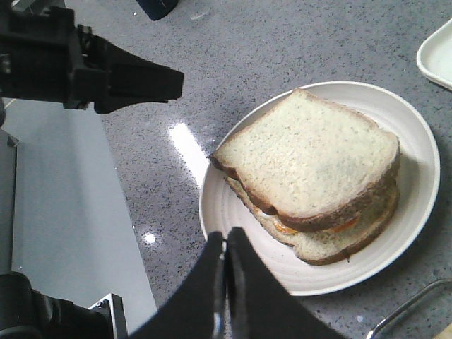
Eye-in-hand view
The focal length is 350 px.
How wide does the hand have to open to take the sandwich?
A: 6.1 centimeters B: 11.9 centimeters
B
